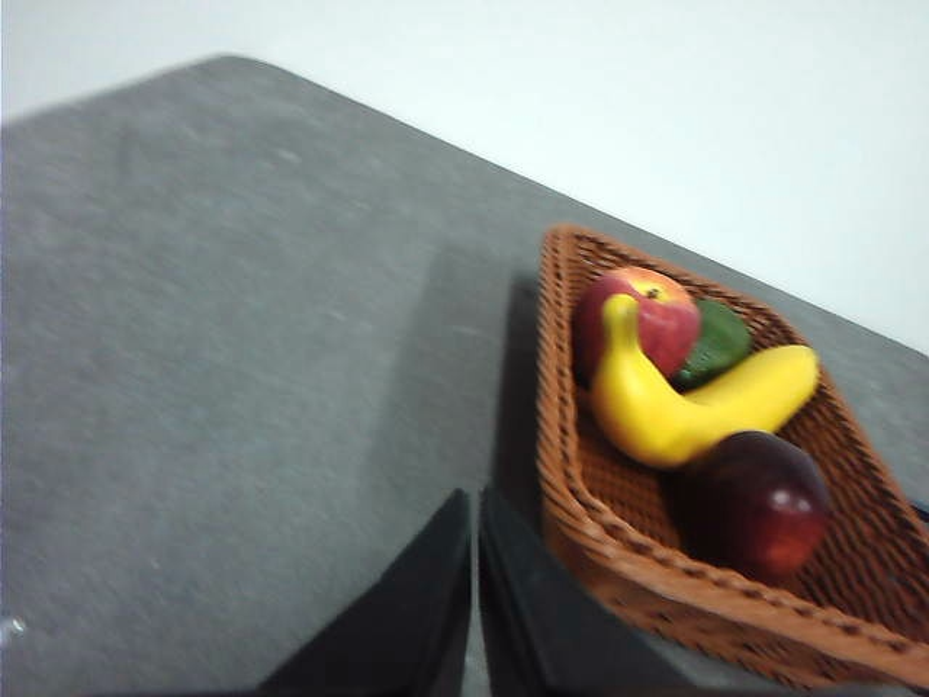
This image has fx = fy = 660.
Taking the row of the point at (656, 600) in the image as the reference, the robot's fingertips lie above it.
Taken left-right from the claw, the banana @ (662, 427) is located 8.7 cm to the right.
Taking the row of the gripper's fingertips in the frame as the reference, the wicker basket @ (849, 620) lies below it.
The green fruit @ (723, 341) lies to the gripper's right.
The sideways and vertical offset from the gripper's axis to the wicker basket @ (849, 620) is 12.8 cm to the right and 9.6 cm down.
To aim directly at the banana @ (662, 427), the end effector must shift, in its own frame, down.
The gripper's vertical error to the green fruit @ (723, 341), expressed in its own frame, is 6.5 cm down.
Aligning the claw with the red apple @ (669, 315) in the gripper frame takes 10.3 cm to the right and 3.6 cm down.
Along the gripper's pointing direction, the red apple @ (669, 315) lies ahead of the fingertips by 23.4 cm.
